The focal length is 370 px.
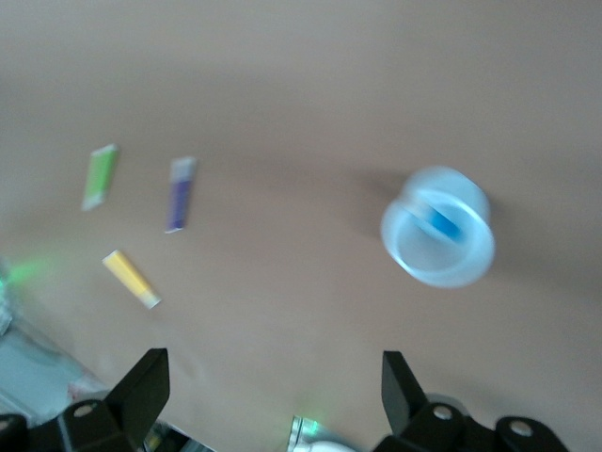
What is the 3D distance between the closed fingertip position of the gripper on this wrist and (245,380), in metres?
0.588

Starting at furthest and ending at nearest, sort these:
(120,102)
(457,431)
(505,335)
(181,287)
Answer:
(181,287), (120,102), (505,335), (457,431)

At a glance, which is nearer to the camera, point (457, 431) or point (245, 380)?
point (457, 431)

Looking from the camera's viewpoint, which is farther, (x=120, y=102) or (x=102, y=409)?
(x=120, y=102)

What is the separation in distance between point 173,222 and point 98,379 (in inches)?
23.81

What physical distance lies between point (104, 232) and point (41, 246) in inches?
8.66

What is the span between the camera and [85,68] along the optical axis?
1.762 ft

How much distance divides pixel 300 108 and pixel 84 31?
1.129ft

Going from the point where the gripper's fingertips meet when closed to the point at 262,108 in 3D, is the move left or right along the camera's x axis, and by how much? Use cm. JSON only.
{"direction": "left", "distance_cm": 4.0}

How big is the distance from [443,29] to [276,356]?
53.5cm

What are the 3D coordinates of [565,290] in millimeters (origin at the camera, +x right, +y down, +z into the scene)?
(295, 71, 405)

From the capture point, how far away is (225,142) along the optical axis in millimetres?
497

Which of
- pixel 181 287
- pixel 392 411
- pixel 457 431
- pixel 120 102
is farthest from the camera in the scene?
pixel 181 287

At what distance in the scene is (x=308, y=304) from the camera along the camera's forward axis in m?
0.557

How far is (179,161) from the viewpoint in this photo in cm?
54.0

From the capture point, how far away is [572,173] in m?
0.358

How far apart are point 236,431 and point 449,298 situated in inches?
22.63

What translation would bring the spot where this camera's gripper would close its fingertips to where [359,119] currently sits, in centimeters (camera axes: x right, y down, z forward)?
(7.5, -18.3, 25.2)

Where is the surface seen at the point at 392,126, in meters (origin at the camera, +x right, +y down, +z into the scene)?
(0.100, -0.112, 0.405)

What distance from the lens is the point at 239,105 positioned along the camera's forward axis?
1.531ft

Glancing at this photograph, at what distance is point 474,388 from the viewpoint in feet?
1.650

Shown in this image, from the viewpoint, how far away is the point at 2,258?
0.863m

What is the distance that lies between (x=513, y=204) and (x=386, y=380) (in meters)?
0.326

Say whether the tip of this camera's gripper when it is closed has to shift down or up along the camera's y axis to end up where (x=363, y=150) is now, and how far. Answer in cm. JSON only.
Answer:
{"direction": "up", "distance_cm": 15.1}

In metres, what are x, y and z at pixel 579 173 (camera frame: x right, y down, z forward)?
(0.273, -0.053, 0.356)

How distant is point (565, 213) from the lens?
1.228 feet

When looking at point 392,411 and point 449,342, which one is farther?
point 449,342
